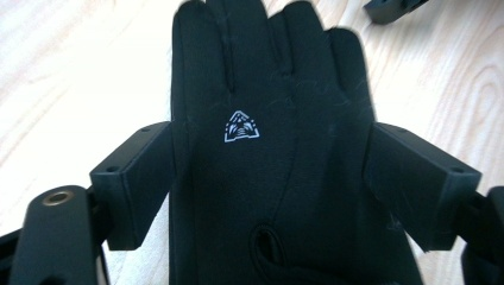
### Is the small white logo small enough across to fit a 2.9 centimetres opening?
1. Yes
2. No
1

